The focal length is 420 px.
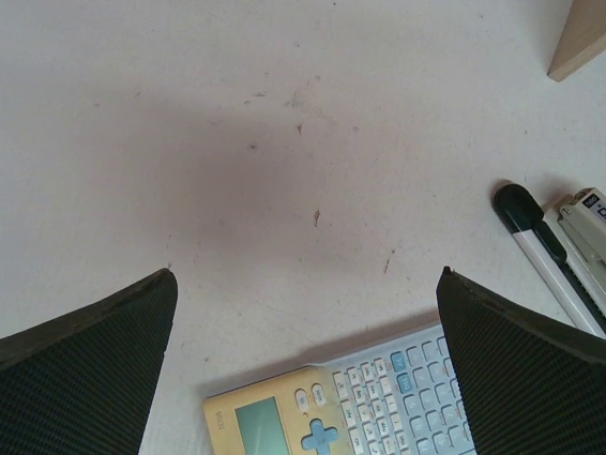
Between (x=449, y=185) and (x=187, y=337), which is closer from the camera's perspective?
(x=187, y=337)

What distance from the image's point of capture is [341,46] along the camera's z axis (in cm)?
30.6

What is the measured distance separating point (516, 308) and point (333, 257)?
173mm

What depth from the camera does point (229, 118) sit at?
281 millimetres

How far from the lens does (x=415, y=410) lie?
0.247 meters

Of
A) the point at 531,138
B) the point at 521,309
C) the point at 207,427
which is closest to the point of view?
the point at 521,309

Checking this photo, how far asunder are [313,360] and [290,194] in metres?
0.106

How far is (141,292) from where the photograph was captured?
120 millimetres

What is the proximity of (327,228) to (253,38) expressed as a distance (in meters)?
0.145

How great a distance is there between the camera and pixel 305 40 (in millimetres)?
303

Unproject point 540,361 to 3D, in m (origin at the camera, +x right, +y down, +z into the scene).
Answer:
(0.048, 0.027, 0.084)

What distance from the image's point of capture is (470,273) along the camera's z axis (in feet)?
0.942

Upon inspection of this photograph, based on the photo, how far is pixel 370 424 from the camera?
242 millimetres

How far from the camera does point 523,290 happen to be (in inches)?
11.46

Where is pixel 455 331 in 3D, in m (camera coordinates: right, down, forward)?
(0.048, 0.033, 0.131)

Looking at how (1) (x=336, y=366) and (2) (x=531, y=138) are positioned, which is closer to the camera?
(1) (x=336, y=366)

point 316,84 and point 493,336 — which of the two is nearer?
point 493,336

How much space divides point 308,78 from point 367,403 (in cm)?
21.7

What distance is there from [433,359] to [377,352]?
35 mm

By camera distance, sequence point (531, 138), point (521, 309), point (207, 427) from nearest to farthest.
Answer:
point (521, 309), point (207, 427), point (531, 138)

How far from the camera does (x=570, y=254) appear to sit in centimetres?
28.7

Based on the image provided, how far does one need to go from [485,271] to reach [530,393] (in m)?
0.216

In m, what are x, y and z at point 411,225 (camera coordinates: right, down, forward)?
(0.074, -0.001, 0.287)
